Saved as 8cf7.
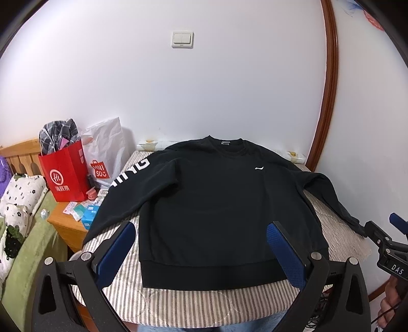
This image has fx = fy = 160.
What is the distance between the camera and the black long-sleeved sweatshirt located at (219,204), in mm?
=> 421 mm from the camera.
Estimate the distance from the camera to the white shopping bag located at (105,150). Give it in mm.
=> Depth: 568 mm.
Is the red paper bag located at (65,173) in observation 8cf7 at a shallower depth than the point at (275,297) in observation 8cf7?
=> no
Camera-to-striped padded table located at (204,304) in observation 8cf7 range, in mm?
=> 207 mm or so.
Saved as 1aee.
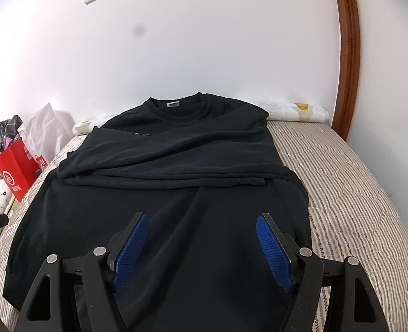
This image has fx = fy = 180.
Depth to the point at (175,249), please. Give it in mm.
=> Around 195 mm.
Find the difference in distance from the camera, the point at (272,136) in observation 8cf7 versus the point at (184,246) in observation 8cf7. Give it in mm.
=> The point at (272,136) in observation 8cf7 is 392 mm farther back.
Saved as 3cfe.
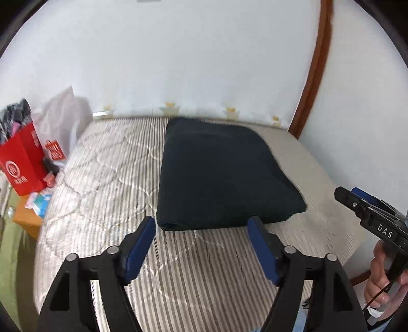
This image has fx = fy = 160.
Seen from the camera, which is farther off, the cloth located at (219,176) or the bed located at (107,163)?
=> The bed, I'd say.
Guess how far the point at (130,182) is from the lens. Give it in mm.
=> Approximately 305 mm.
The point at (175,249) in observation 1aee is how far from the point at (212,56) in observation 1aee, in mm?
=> Approximately 475 mm.
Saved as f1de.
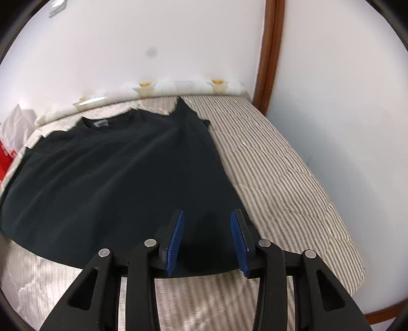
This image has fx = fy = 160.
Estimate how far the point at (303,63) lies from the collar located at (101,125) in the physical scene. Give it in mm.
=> Roughly 565 mm in a straight line.
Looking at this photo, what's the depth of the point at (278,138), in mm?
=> It's 345 mm away.
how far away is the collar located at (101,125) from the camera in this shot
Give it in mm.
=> 311 mm from the camera.
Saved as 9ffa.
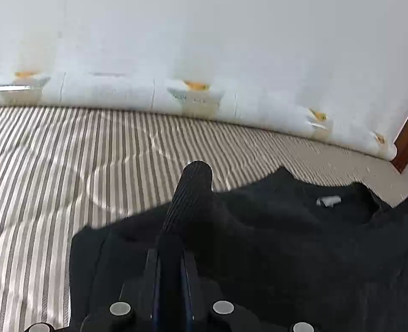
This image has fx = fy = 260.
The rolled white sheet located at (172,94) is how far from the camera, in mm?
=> The rolled white sheet located at (172,94) sits about 342 mm away.
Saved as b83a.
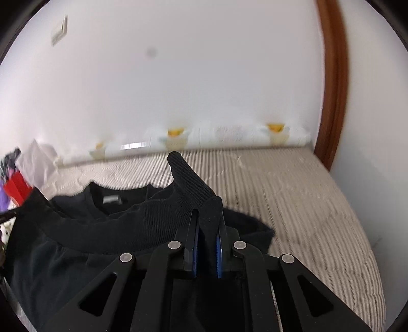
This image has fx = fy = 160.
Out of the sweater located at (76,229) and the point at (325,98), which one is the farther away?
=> The more distant is the point at (325,98).
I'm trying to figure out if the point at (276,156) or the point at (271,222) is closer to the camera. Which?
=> Pretty sure it's the point at (271,222).
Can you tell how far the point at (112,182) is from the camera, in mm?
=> Approximately 320 mm.
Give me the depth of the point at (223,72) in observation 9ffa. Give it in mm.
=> 390 mm or so.
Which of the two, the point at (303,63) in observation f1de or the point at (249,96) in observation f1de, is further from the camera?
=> The point at (249,96) in observation f1de, it's more distant.
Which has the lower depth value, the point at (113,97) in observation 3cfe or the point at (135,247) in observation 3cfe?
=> The point at (135,247) in observation 3cfe, I think.
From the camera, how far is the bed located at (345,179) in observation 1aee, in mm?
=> 280 mm from the camera.
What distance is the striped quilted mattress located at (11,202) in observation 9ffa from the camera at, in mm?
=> Looks like 179 mm.
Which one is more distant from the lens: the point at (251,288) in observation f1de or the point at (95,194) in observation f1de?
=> The point at (95,194) in observation f1de, by depth.
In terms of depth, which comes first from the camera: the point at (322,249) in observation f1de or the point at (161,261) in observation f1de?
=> It looks like the point at (161,261) in observation f1de is nearer.
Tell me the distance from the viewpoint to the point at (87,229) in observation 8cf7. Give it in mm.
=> 456 mm from the camera.
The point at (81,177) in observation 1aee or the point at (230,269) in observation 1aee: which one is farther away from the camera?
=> The point at (81,177) in observation 1aee is further.
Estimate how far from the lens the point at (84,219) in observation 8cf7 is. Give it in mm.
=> It's about 444 mm away.
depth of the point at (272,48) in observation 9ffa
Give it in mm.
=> That's 386 mm.
